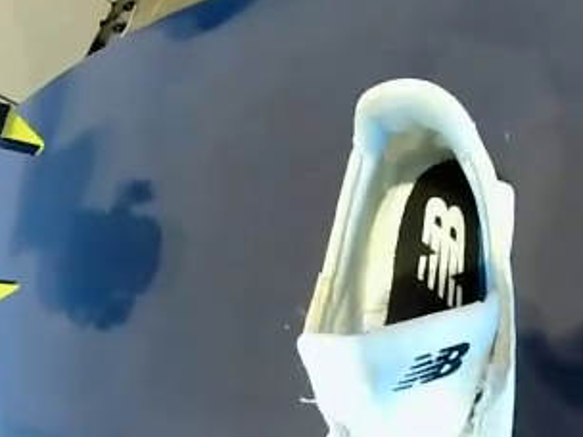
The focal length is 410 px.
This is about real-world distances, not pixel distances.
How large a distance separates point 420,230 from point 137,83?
385mm

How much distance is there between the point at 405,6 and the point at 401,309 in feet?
0.86

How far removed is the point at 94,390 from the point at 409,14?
0.43 meters

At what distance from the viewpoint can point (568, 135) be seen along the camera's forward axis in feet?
0.73

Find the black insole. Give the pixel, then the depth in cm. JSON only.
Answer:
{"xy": [436, 236], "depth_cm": 19.3}

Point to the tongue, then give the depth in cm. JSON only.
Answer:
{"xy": [407, 372], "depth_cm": 11.2}

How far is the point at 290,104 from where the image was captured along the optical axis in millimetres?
321

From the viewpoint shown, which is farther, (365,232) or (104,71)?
(104,71)

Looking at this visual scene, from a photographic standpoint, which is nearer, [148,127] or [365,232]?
[365,232]

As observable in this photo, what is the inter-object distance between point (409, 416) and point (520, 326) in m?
0.13

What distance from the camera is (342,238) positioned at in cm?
17.8

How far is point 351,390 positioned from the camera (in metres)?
0.12

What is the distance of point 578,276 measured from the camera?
0.20 m

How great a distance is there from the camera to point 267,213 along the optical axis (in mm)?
298

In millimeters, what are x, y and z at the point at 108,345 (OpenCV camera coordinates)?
(-178, 105, 342)

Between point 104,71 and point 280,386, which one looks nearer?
point 280,386

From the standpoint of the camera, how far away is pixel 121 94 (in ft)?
1.46

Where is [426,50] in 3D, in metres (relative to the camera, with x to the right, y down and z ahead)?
(0.094, -0.135, 0.287)

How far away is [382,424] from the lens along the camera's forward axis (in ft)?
0.37
